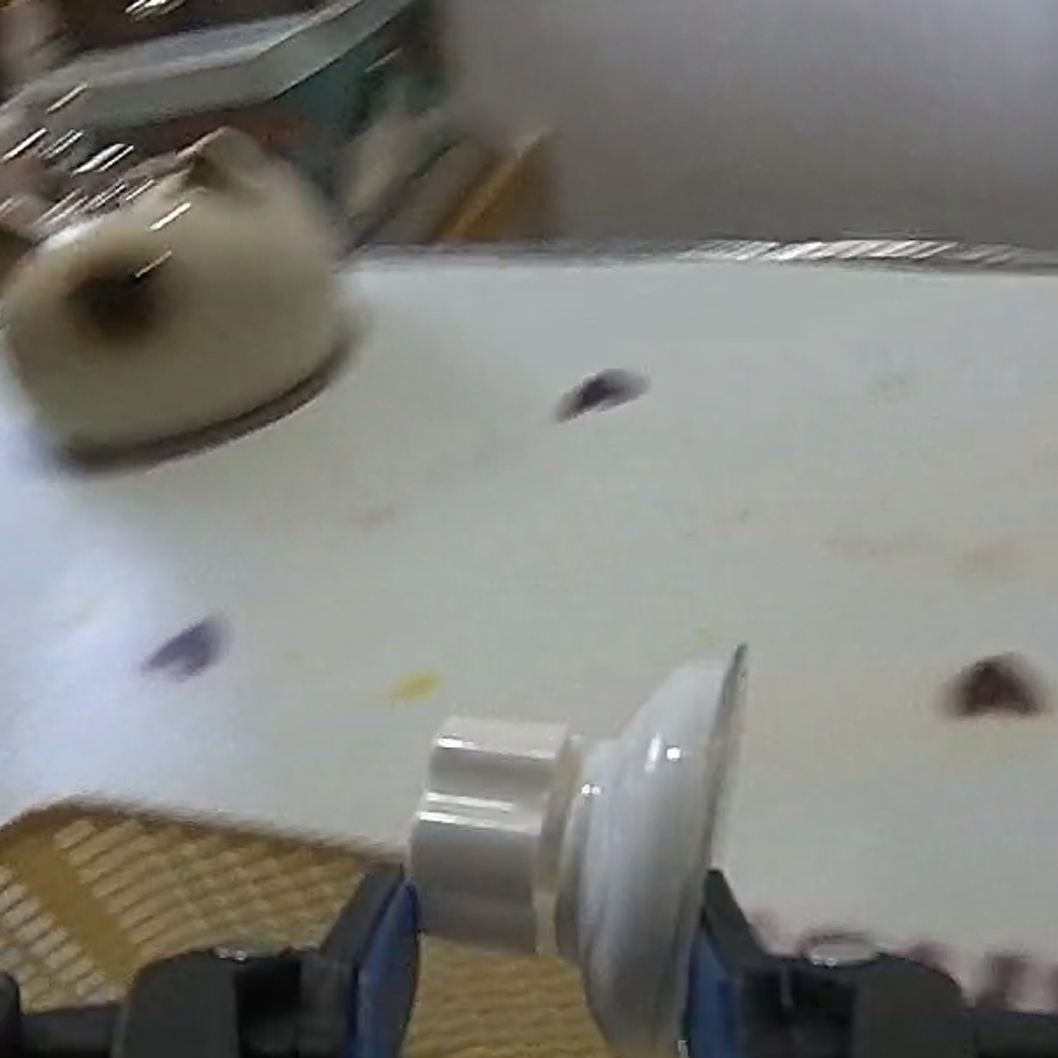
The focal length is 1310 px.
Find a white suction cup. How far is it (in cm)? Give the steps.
Position in the image: (560, 843)
Opposite edges: (422, 800), (710, 858)
Span in pixels = sqrt((710 - 422)^2 + (858 - 800)^2) = 294 px
Actual span ≈ 3.1 cm
Depth = focal length * actual span / span in pixels = 1310 * 3.1 / 294 = 13.8 cm
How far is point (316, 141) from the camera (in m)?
1.100
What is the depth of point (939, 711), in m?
0.378
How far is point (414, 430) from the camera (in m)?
0.551
